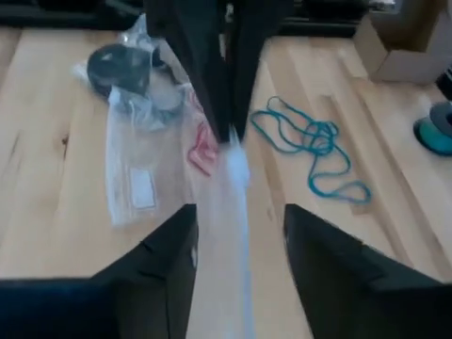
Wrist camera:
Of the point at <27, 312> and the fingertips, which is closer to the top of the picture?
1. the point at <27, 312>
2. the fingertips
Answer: 2
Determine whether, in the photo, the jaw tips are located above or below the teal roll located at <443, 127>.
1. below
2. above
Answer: 1
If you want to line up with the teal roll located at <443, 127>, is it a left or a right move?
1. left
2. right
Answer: 2
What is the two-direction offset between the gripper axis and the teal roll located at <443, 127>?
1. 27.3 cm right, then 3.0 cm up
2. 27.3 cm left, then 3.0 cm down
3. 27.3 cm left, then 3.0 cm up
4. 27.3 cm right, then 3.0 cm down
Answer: 4
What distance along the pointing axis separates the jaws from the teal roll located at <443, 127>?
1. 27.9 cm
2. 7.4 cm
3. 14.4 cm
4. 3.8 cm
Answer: 1
